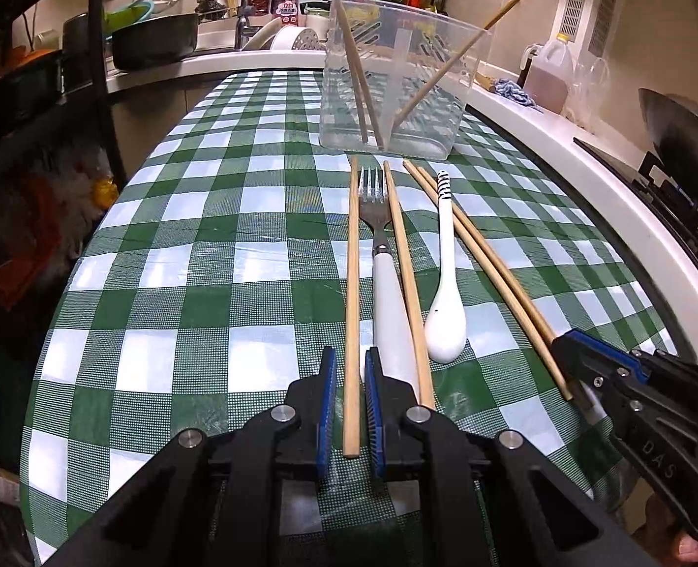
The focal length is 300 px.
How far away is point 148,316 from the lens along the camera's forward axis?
129 millimetres

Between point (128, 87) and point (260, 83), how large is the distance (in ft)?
1.206

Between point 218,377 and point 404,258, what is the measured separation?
0.383 feet

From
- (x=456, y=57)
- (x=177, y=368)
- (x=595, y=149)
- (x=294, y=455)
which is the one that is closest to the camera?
(x=294, y=455)

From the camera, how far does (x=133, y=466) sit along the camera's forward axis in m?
0.081

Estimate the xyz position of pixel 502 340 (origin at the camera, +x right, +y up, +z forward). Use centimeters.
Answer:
(8.2, -3.1, 14.6)

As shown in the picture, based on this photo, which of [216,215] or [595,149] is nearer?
[216,215]

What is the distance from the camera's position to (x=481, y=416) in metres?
0.115

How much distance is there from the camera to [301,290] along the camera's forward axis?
0.505 ft

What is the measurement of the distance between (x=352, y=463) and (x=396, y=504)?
0.024 meters

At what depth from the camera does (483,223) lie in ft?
0.716

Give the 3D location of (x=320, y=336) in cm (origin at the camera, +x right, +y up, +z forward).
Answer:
(-1.3, -2.4, 13.8)

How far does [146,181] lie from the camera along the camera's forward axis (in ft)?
0.683

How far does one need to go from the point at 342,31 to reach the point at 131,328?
0.265 metres

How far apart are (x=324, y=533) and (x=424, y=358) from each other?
8.5 cm

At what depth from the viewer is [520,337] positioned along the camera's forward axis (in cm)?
14.8

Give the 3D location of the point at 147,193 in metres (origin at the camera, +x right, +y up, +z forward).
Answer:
(-0.162, 0.072, 0.196)

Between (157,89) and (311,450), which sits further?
(157,89)

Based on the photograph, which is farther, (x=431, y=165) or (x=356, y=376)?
(x=431, y=165)

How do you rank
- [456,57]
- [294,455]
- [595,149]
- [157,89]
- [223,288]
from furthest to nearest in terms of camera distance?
1. [157,89]
2. [595,149]
3. [456,57]
4. [223,288]
5. [294,455]

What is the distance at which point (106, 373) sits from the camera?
10.4 cm

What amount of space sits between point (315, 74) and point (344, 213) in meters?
0.528

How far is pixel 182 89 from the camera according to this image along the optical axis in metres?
0.516
